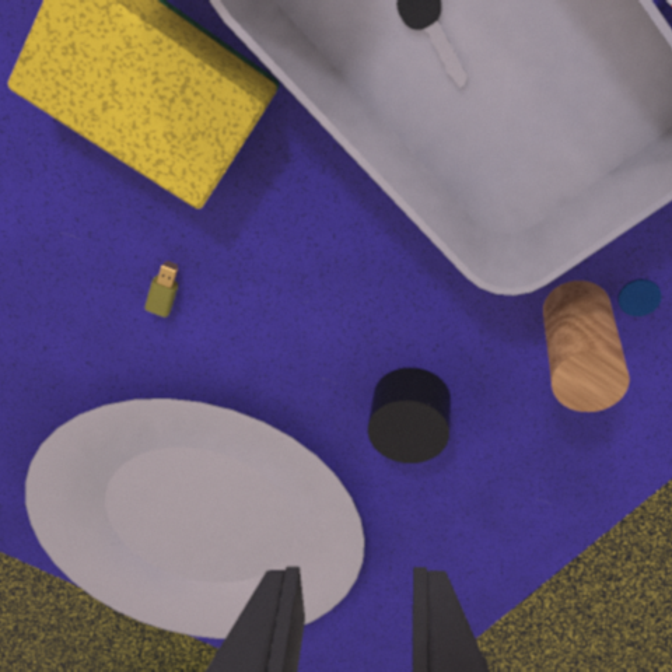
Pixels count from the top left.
end-effector offset to the sponge at column 144, row 87: 112 millimetres left, 7 millimetres up and 275 millimetres forward.
L/R of the plug w.r.t. gripper: Left.
planar end effector move to the key: 15 millimetres right and 30 millimetres up.
which closer to hand, the cylinder at column 410, row 416 or the cylinder at column 584, row 347: The cylinder at column 584, row 347.
